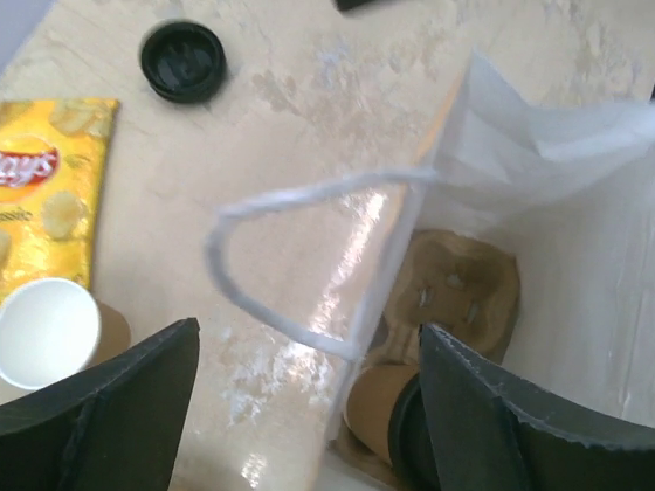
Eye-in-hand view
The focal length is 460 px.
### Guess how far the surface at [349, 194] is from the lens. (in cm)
47.6

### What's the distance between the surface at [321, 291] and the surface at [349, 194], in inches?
4.2

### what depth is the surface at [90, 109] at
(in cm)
50.1

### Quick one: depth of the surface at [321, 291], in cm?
44.6

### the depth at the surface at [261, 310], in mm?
443

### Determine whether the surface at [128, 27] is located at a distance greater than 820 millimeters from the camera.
No

